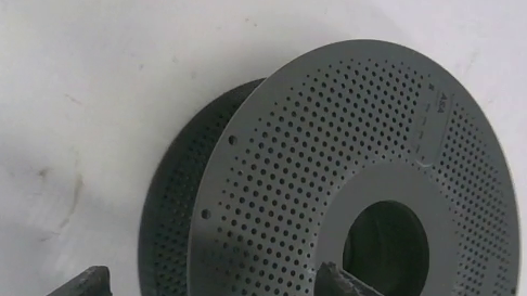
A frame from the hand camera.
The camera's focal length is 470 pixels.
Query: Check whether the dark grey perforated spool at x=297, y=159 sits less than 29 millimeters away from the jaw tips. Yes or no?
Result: No
